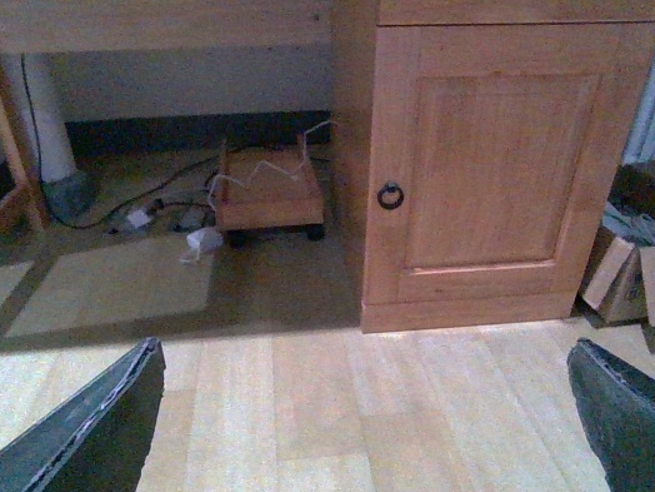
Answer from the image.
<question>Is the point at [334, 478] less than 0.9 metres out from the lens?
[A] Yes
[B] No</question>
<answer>A</answer>
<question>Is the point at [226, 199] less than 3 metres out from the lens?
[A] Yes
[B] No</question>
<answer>A</answer>
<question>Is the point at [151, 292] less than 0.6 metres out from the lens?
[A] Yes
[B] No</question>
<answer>B</answer>
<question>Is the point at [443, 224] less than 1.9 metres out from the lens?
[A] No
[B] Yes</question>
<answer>B</answer>
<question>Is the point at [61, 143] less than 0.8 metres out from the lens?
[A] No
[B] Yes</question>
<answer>A</answer>
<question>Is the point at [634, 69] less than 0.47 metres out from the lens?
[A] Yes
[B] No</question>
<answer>B</answer>
